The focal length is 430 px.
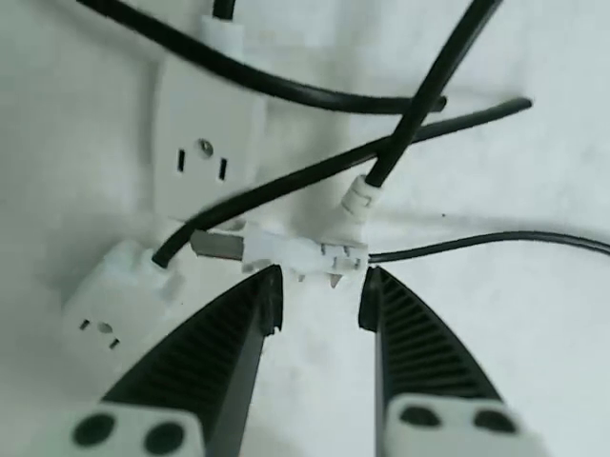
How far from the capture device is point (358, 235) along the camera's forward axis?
0.499ft

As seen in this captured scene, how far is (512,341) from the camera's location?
0.17m

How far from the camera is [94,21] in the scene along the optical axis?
0.401ft

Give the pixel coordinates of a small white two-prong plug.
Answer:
(305, 257)

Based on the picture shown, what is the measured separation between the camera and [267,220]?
15.0 centimetres

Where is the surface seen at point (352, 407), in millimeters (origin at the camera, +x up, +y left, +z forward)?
(-80, -17, 193)

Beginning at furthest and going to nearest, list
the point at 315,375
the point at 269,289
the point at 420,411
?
the point at 315,375 > the point at 269,289 > the point at 420,411

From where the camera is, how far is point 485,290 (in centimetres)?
16.3

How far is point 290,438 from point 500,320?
110 mm

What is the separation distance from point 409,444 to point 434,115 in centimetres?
9.7

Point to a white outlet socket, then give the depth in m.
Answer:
(114, 314), 0.146 m

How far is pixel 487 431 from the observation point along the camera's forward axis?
0.07 m

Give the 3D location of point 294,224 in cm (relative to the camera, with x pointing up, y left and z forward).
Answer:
(0.2, 0.7, 15.1)

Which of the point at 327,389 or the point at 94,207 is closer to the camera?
the point at 94,207

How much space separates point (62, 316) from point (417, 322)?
12.2 cm

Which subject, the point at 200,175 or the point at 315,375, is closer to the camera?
the point at 200,175

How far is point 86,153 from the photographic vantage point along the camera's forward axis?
0.462 feet

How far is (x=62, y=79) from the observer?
13.0 cm

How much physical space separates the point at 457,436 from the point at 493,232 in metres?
0.10
